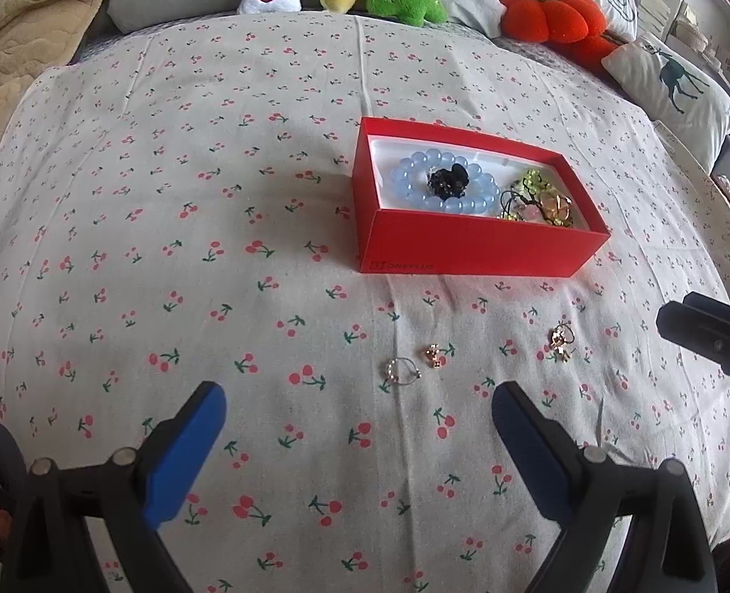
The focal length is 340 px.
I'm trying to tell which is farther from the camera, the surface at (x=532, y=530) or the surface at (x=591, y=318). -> Between the surface at (x=532, y=530) and the surface at (x=591, y=318), the one lying at greater depth is the surface at (x=591, y=318).
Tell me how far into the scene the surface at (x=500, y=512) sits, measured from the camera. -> From the lens, the surface at (x=500, y=512) is about 13.7 cm away.
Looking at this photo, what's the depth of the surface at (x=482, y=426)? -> The range from the camera to the surface at (x=482, y=426) is 16.7 cm.
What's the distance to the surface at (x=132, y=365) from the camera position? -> The camera sees the surface at (x=132, y=365) at a depth of 14.9 cm.
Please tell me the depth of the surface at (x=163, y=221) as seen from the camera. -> From where the picture was taken, the surface at (x=163, y=221) is about 19.6 cm away.
